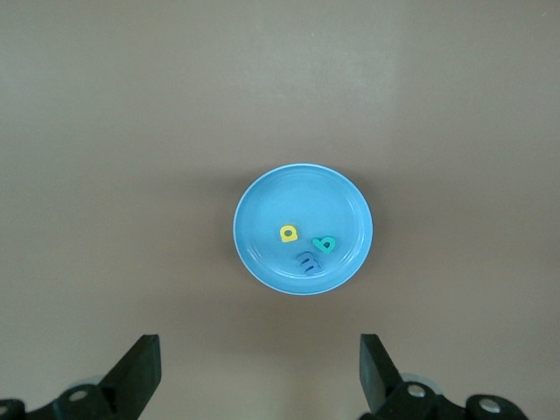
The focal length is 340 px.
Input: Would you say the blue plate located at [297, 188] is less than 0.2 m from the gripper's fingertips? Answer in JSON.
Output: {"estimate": false}
